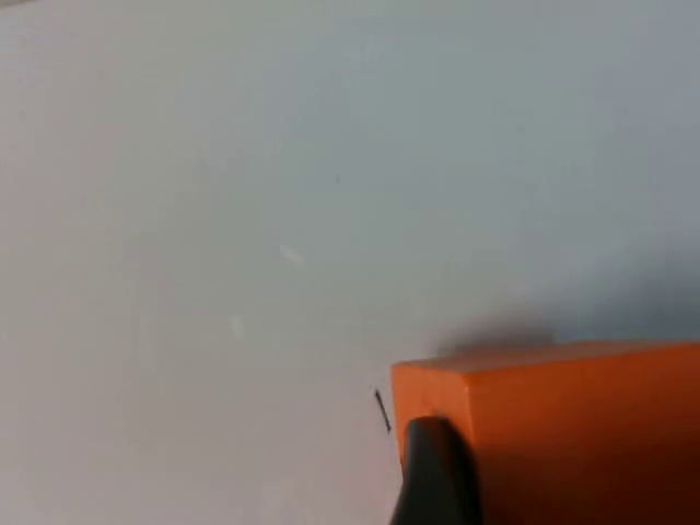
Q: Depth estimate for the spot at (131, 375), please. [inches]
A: Its depth is about 6.7 inches.
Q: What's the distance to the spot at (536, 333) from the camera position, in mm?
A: It's roughly 186 millimetres from the lens.
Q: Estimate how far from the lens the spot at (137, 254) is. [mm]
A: Approximately 172 millimetres.
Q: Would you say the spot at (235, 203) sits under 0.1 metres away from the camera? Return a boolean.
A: false
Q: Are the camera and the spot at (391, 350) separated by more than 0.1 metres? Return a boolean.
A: true
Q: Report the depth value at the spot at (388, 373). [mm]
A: Estimated at 180 millimetres.
